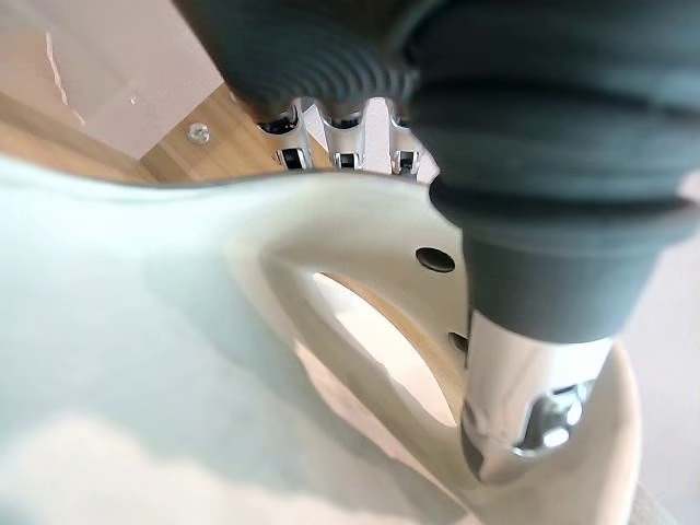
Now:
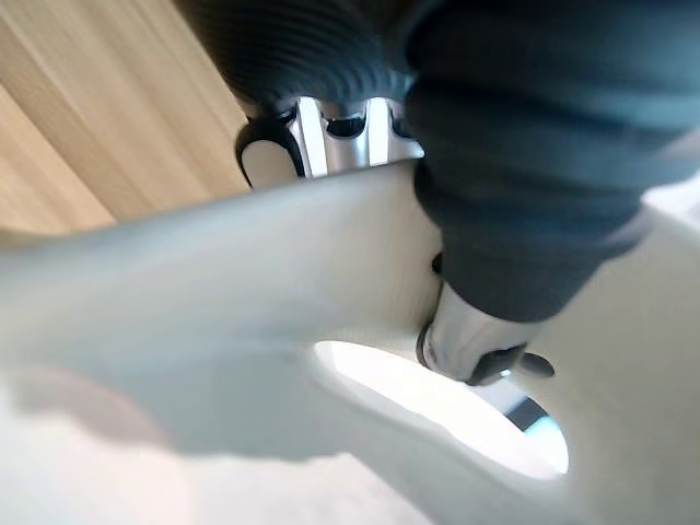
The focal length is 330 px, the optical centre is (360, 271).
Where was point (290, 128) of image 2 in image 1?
moved
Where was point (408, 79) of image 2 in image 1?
on the gripper
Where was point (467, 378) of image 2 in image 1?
on the gripper
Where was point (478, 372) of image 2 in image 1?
on the gripper
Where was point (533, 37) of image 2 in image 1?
on the gripper
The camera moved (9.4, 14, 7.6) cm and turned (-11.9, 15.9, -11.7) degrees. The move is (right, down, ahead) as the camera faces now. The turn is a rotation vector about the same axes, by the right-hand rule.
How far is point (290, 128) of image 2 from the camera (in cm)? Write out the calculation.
In image 1: it moved, so can't triangulate
Estimated depth ≈ 9.0 cm
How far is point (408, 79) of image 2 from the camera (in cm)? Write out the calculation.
In image 1: it moves with the camera, so can't triangulate
Estimated depth ≈ 5.8 cm
